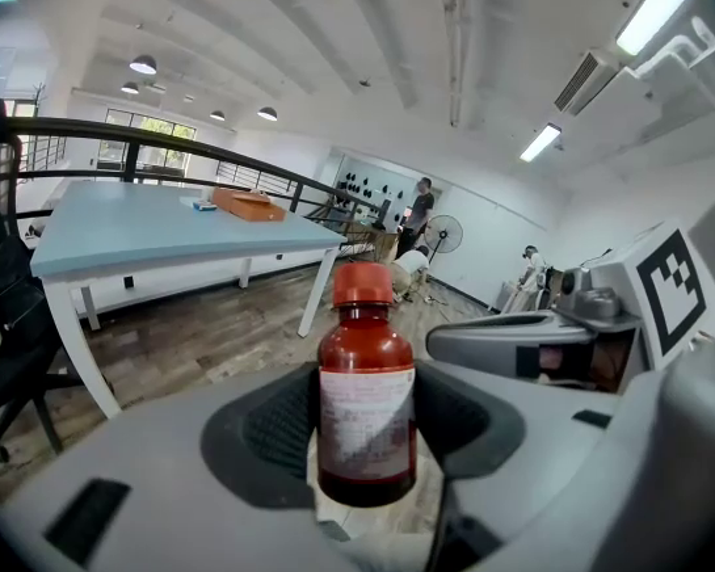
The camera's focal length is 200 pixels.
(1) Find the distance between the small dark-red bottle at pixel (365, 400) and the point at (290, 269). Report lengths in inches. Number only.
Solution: 87.4
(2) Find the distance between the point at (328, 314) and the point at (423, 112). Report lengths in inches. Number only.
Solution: 190.1
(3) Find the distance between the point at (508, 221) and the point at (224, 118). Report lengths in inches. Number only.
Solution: 320.6
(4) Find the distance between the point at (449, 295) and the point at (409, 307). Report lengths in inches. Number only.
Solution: 64.8
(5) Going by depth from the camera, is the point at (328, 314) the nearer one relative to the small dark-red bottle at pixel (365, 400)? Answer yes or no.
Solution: No.
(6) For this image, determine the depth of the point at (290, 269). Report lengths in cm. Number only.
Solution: 215.1
